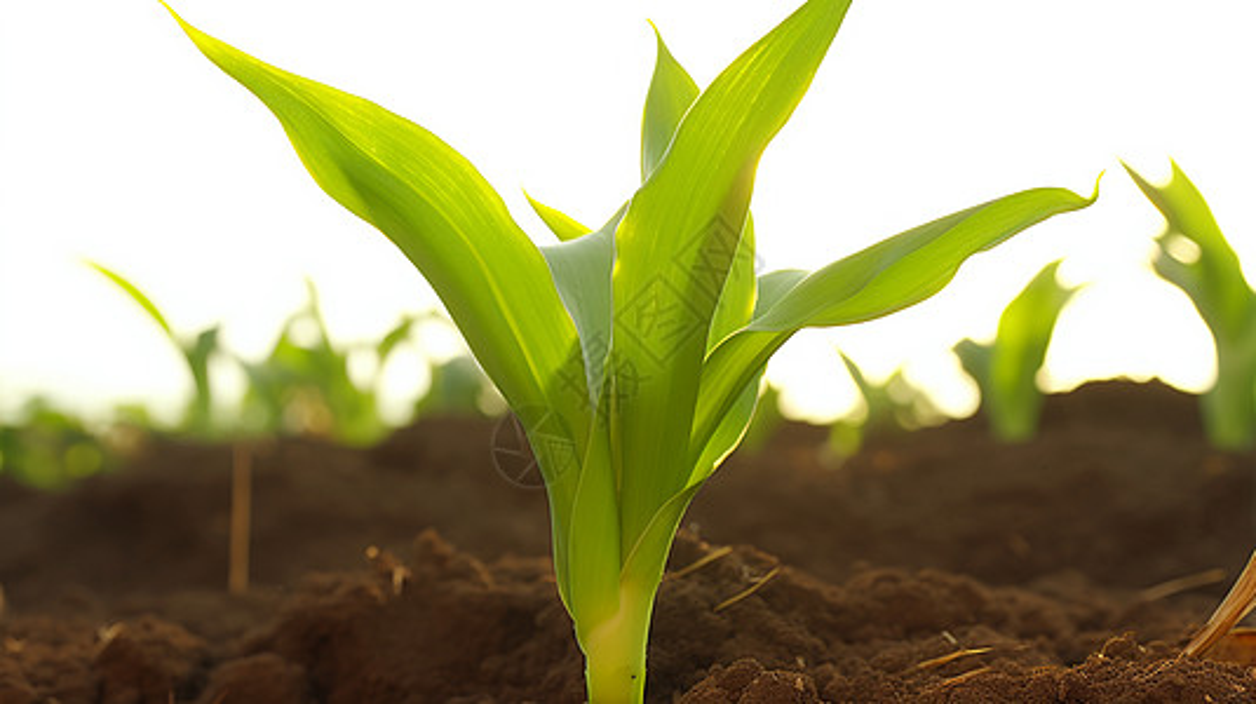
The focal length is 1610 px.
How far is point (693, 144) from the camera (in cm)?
48.6
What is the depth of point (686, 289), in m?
0.494
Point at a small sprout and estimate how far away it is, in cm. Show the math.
Pixel: (1017, 357)
Edge pixels: (994, 432), (1045, 266)
Span in the image = sqrt((1045 - 994)^2 + (432 - 266)^2) = 174 px
Actual span: about 10.0 cm
Depth = focal length * actual span / span in the image = 1610 * 10.0 / 174 = 92.5 cm
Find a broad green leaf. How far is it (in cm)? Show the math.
Pixel: (874, 287)
Edge pixels: (705, 376), (1095, 193)
Span in the image = sqrt((1095 - 705)^2 + (376 - 193)^2) = 431 px
Actual span: about 13.2 cm
Depth = focal length * actual span / span in the image = 1610 * 13.2 / 431 = 49.3 cm
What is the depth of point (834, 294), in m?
0.491
